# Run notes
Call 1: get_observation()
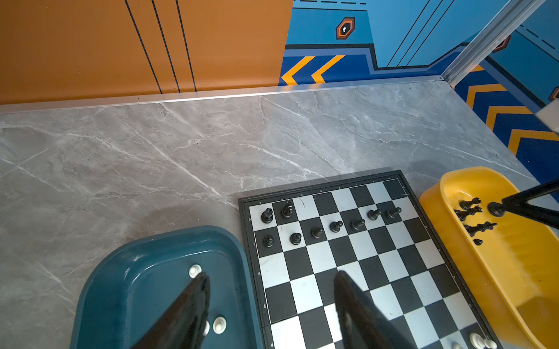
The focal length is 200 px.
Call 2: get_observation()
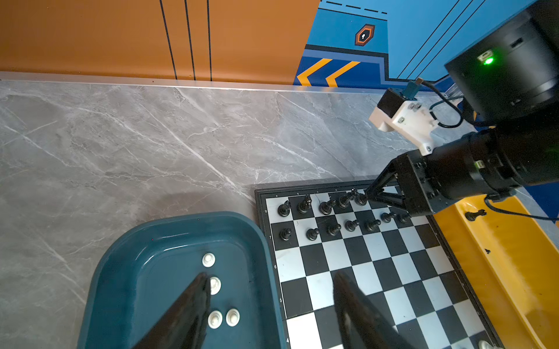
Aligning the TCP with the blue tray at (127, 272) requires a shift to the left.
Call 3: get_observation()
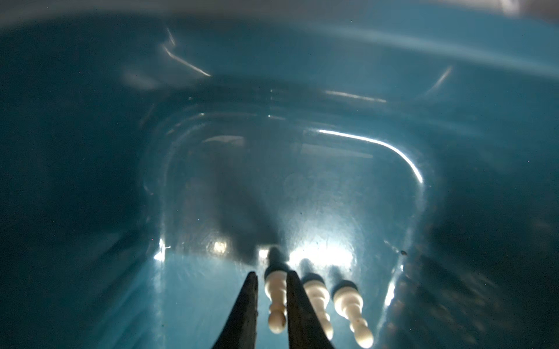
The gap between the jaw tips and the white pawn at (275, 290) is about 0.7 cm.
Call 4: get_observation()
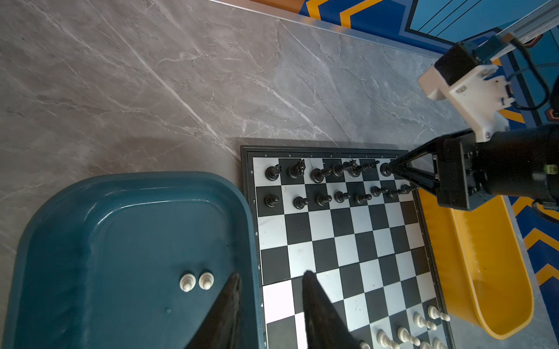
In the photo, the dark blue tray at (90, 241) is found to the left of the gripper.
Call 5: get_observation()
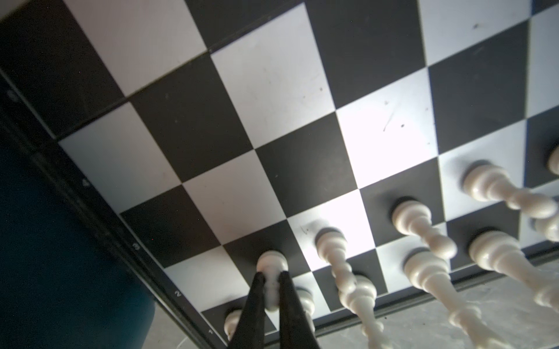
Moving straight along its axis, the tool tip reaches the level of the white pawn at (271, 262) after 0.6 cm.
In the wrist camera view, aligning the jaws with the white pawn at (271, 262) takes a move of 0.0 cm to the right and 0.8 cm up.
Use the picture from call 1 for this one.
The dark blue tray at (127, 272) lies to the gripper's left.
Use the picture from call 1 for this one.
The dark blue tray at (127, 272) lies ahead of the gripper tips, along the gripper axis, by 10.4 cm.
